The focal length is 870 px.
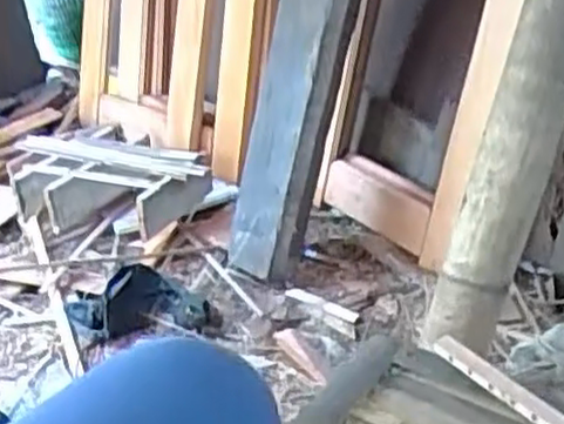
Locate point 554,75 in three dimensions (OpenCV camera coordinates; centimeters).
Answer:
(30.5, -15.3, 99.5)

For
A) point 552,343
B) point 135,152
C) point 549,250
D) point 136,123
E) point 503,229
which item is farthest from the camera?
point 136,123

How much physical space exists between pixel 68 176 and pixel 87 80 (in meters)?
0.58

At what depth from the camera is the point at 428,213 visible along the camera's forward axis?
1.45 m

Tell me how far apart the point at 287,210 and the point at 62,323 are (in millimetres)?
394

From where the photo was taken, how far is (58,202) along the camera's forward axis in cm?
149.8

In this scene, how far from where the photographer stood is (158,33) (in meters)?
1.75

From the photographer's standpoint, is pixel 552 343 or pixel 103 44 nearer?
pixel 552 343

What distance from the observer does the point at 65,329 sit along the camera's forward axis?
50.18 inches

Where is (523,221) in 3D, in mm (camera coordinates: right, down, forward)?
(268, 11, 979)

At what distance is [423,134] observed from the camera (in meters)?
1.57

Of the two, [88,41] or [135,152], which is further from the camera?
[88,41]

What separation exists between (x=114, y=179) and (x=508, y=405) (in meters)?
1.02

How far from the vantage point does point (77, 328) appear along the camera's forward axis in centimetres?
127.6

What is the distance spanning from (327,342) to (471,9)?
588 millimetres

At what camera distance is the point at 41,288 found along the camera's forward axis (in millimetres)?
1357

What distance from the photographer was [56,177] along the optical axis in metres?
1.50

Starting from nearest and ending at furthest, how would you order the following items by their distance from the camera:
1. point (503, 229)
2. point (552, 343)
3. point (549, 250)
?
point (503, 229), point (552, 343), point (549, 250)

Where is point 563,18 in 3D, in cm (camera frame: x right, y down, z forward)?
(31.4, -21.6, 99.2)

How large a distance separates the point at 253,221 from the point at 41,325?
1.217 ft

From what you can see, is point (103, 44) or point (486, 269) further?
point (103, 44)

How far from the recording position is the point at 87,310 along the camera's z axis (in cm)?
128.6

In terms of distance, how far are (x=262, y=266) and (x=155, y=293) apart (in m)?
0.19
